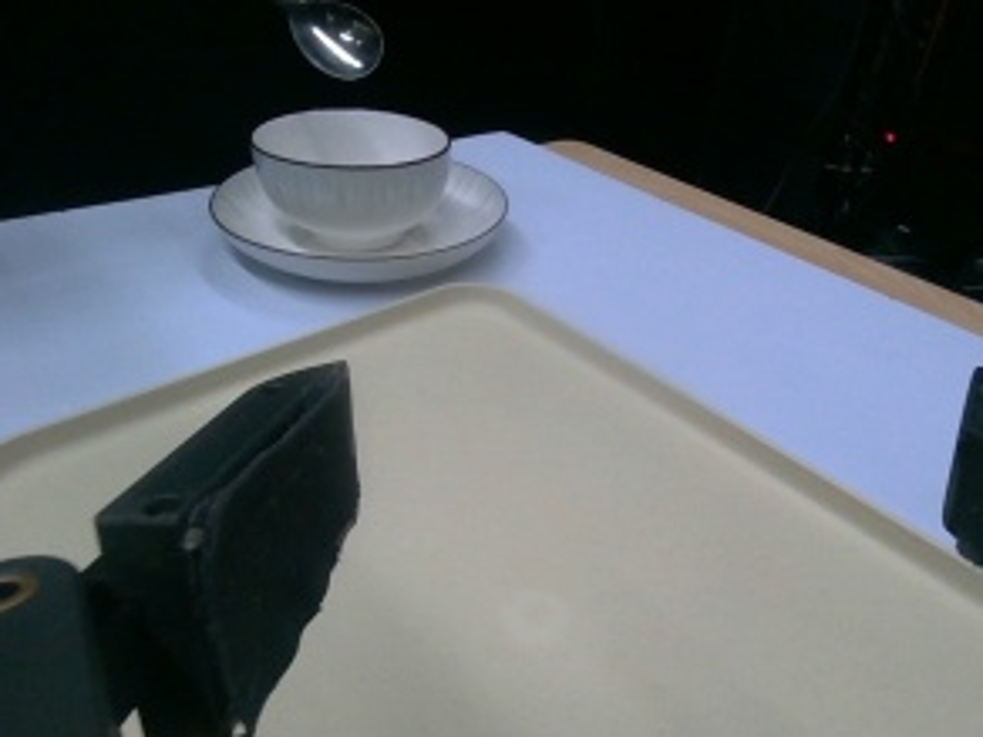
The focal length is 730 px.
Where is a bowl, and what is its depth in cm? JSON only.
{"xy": [382, 143], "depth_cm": 47.7}
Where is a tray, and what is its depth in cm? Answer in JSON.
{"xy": [624, 600], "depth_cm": 26.2}
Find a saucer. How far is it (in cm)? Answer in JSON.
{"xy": [456, 230], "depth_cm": 47.2}
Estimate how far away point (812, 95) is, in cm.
144.9
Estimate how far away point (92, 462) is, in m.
0.290
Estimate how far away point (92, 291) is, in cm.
39.6
